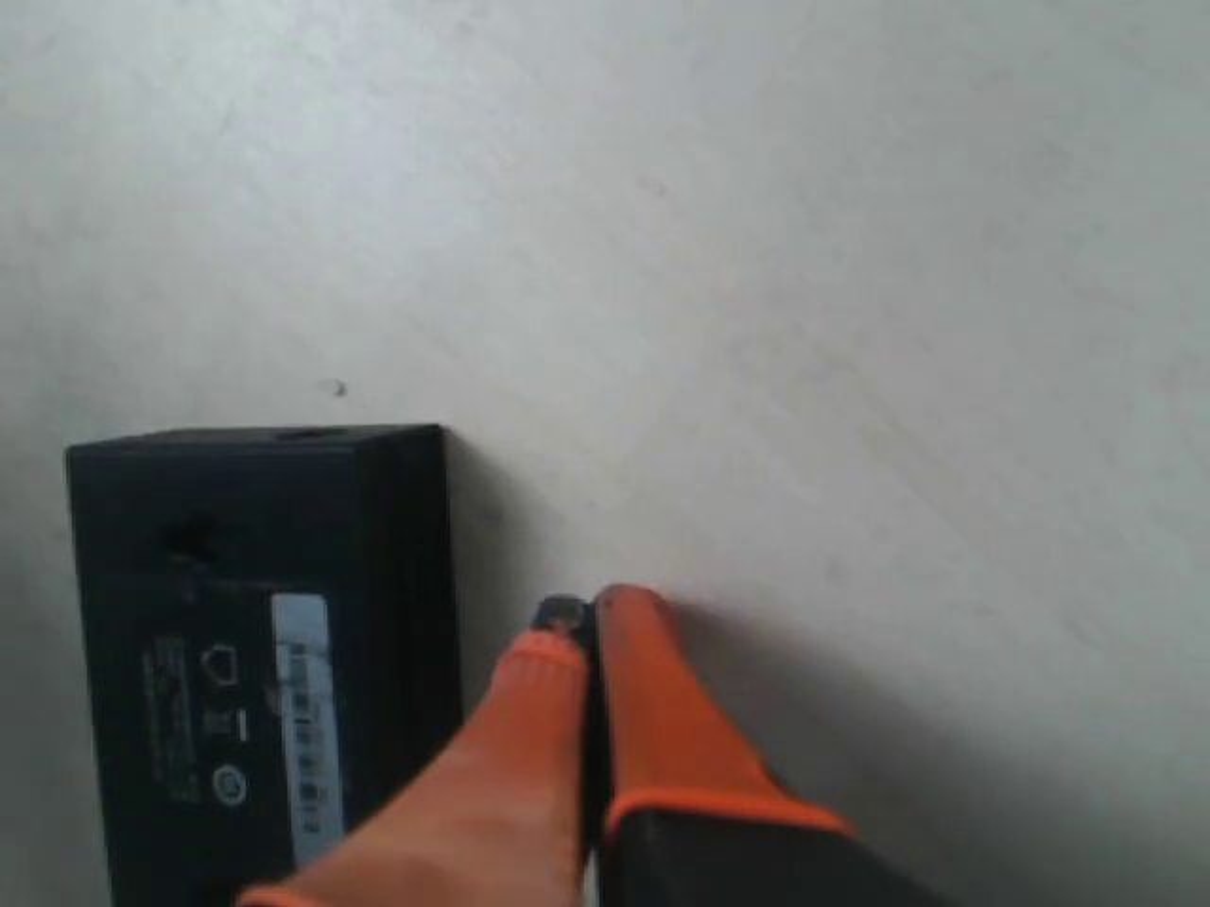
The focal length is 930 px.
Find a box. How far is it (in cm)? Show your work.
Position in the image: (265, 641)
Endpoints: (88, 676), (457, 650)
Size in pixels = sqrt((457 - 88)^2 + (676 - 650)^2) = 370 px
True size: about 5.3 cm
Depth = focal length * true size / size in pixels = 930 * 5.3 / 370 = 13.3 cm
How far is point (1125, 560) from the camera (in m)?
0.11
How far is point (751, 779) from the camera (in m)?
0.08
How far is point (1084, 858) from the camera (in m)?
0.11
